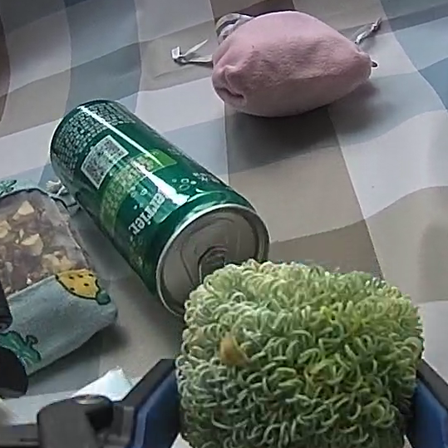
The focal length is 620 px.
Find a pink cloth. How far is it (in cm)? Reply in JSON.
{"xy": [280, 62], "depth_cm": 33.6}
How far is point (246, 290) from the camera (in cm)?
12.3
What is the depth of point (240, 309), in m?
0.12
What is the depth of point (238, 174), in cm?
34.3
